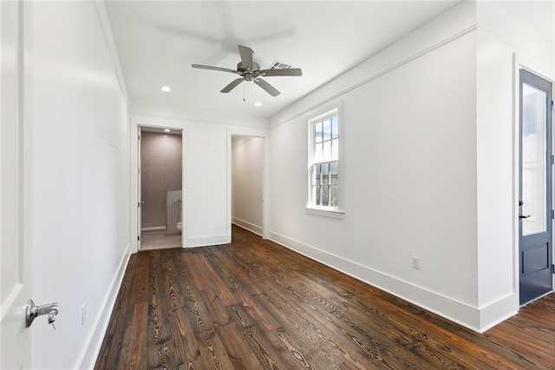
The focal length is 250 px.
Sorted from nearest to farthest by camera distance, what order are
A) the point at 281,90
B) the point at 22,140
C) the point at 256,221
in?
1. the point at 22,140
2. the point at 281,90
3. the point at 256,221

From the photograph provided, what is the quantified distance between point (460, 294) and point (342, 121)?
2.41 metres

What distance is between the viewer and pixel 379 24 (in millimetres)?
2521

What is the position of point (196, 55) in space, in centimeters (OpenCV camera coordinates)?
(-99, -159, 307)

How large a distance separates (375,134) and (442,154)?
0.83m

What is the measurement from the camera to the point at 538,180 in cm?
272

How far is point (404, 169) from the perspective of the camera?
108 inches

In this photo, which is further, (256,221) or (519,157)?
(256,221)

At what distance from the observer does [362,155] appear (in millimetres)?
3271

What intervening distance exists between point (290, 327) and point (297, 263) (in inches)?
70.1

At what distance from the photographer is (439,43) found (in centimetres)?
241

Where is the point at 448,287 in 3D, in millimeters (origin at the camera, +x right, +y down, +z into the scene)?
(1593, 956, 2338)

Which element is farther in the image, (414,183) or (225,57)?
(225,57)

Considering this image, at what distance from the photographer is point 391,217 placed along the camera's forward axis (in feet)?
9.43

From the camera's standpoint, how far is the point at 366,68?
318 centimetres

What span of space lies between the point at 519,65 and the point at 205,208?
494cm

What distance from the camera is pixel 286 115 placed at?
5043 millimetres

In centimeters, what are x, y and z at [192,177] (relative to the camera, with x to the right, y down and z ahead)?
(-168, -15, 498)

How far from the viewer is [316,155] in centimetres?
430

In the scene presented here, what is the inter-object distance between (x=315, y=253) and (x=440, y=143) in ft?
8.14

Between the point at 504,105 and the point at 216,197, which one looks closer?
the point at 504,105

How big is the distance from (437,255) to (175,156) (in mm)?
6358

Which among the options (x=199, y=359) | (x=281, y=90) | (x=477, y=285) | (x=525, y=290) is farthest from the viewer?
(x=281, y=90)
